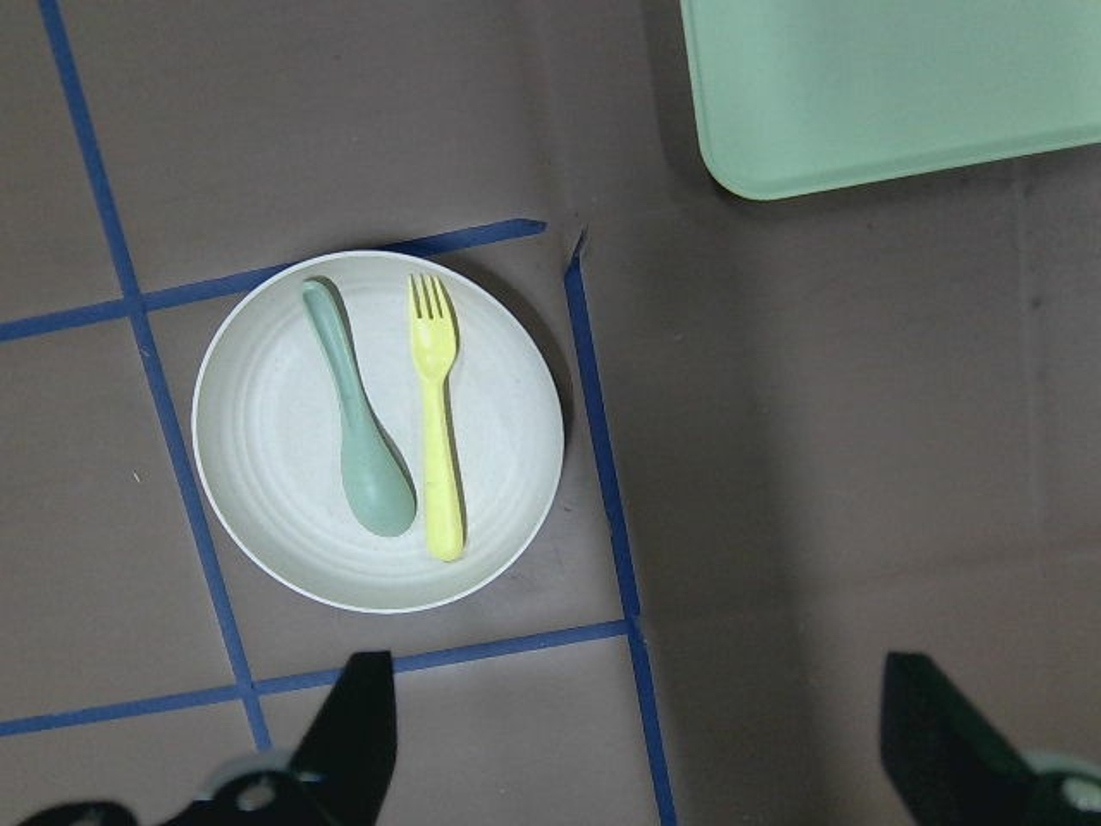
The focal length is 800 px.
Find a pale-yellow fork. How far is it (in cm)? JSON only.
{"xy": [437, 429], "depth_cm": 44.2}
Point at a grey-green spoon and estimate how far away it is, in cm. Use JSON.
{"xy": [358, 429], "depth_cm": 44.5}
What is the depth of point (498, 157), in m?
0.423
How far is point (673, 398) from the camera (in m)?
0.452
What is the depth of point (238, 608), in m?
0.482
